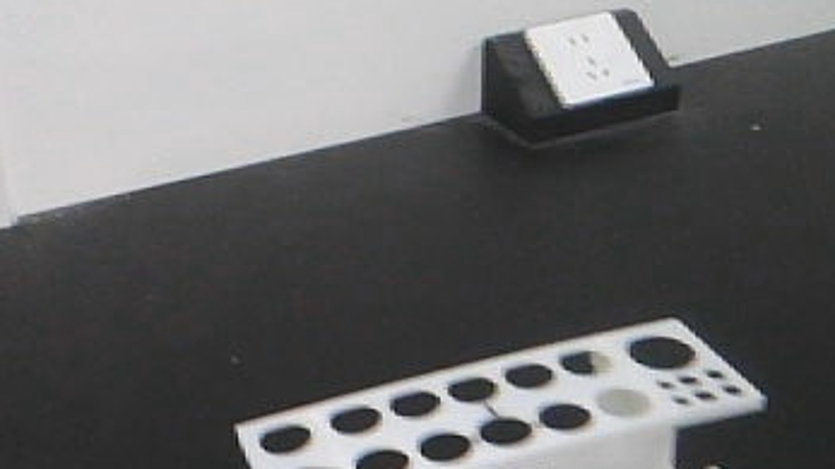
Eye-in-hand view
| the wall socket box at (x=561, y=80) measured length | 6.1 inches. |
